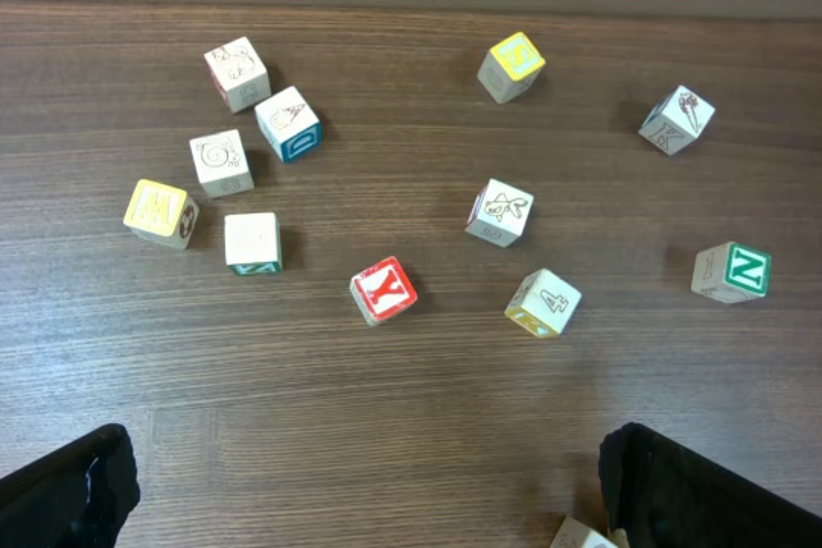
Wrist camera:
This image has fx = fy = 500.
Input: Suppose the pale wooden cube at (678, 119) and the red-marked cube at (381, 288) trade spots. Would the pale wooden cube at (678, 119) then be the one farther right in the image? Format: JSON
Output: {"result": "no"}
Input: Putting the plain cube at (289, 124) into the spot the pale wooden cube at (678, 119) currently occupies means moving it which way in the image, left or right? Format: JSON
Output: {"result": "right"}
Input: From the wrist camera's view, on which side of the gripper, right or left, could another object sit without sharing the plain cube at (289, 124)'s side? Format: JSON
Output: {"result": "right"}
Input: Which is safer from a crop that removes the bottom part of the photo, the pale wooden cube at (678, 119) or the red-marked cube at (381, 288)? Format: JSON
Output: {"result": "the pale wooden cube"}
